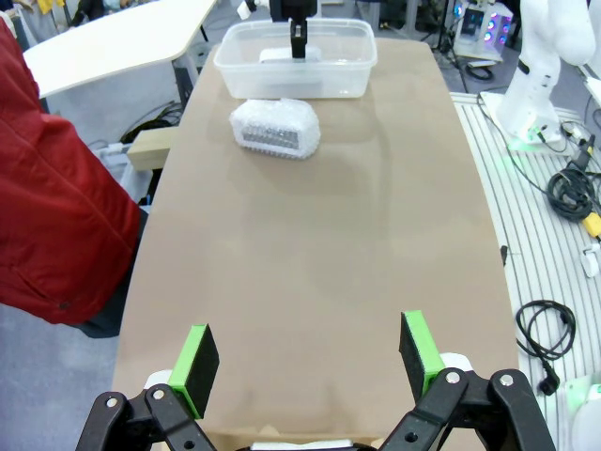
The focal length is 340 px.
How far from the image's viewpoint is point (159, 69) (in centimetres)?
231.9

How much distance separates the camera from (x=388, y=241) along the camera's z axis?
1.694 ft

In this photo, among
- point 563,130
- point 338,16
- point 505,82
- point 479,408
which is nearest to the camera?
point 479,408

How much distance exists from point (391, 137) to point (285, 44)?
36.9 cm

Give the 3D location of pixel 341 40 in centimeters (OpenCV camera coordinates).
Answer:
(9.1, -45.3, 72.6)

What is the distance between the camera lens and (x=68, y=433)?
1153 mm

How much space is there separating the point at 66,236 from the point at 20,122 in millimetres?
224

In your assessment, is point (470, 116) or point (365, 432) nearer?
point (365, 432)

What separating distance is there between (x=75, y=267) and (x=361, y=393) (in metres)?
0.55

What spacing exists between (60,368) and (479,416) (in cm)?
189.0

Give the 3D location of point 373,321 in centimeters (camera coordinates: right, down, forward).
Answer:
(9.7, 12.6, 45.6)

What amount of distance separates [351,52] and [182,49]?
49.5 centimetres

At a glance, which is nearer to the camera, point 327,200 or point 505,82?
point 327,200

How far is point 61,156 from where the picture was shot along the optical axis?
503 mm

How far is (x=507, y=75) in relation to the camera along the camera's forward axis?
2151 mm

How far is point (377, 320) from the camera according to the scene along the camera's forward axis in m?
0.46

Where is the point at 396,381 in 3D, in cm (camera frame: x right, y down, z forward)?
(12.4, 20.0, 41.2)

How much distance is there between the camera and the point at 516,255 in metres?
0.63

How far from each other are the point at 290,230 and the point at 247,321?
0.515 feet

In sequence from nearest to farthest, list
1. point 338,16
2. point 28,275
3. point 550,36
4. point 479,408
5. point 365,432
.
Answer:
point 479,408, point 365,432, point 28,275, point 550,36, point 338,16

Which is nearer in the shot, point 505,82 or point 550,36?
point 550,36

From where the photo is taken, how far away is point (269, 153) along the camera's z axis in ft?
2.02

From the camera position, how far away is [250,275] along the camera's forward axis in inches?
19.63
